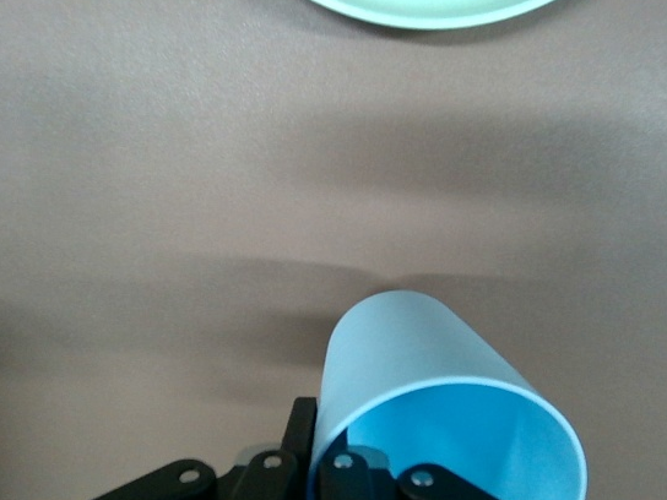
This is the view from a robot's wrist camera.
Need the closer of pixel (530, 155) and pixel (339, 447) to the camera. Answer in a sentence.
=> When pixel (530, 155) and pixel (339, 447) are compared by distance to the camera, the closer is pixel (339, 447).
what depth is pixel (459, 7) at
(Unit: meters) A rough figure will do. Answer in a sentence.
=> The depth of pixel (459, 7) is 0.17 m.
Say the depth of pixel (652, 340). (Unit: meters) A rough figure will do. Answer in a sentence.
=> The image puts pixel (652, 340) at a depth of 0.22 m.
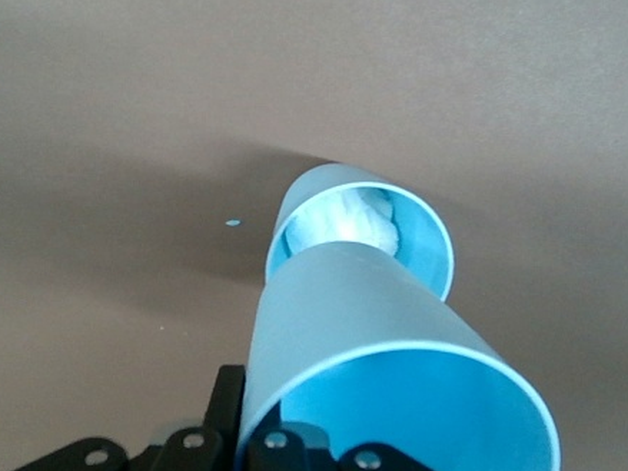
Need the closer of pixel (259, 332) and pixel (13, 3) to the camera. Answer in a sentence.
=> When pixel (259, 332) and pixel (13, 3) are compared by distance to the camera, the closer is pixel (259, 332).
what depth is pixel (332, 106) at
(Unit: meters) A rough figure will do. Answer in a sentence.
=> The depth of pixel (332, 106) is 0.28 m.
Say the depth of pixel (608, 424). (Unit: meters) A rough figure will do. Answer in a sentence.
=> The image puts pixel (608, 424) at a depth of 0.37 m.
